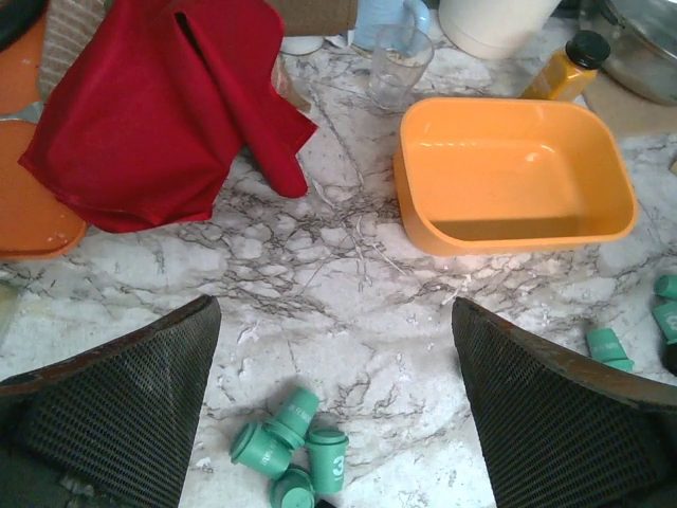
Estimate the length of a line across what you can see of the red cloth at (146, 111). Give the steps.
Real size ≈ 23.1 cm
Edges: (35, 129), (274, 92)
Size in pixels = √((274 − 35)² + (129 − 92)²) = 242 px
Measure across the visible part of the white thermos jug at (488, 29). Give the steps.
Real size ≈ 11.6 cm
Edges: (443, 29), (540, 29)
Size in pixels = 540 − 443 = 97 px
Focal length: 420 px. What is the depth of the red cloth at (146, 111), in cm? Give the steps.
Distance = focal length × real size ÷ size in pixels = 420 × 23.1 ÷ 242 = 40.1 cm
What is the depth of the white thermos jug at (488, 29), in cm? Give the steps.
Distance = focal length × real size ÷ size in pixels = 420 × 11.6 ÷ 97 = 50.2 cm
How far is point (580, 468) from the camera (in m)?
0.07
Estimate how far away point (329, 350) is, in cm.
38.2
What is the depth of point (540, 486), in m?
0.08
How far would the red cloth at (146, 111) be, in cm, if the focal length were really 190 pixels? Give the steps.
Distance = focal length × real size ÷ size in pixels = 190 × 23.1 ÷ 242 = 18.1 cm
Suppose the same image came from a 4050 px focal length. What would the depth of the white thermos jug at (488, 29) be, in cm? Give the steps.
Distance = focal length × real size ÷ size in pixels = 4050 × 11.6 ÷ 97 = 484.3 cm
